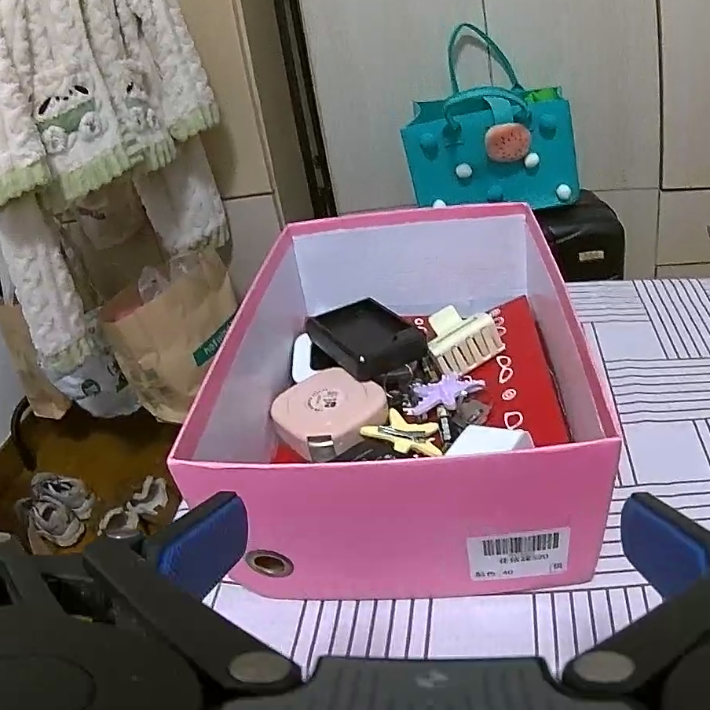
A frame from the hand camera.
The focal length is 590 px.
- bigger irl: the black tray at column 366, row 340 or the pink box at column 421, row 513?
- The pink box.
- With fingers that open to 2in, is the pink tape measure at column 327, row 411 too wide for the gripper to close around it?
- Yep.
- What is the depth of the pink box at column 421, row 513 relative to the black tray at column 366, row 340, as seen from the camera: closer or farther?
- Closer.
